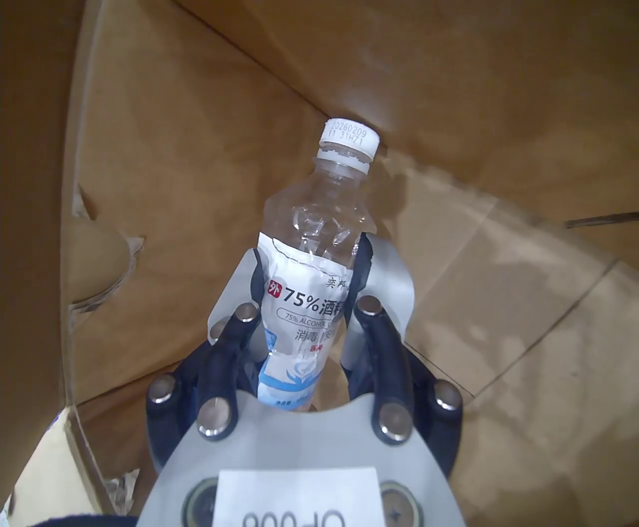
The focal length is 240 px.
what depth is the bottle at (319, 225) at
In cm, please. Somewhere near 10.9 cm.
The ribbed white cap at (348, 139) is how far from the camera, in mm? 120 mm from the camera.
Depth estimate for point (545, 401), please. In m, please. Roughly 0.121 m from the viewpoint.
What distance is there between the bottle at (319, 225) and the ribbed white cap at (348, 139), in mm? That's roughly 49 mm.
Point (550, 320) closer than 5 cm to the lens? No.
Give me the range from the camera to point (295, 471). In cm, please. About 5.1 cm.
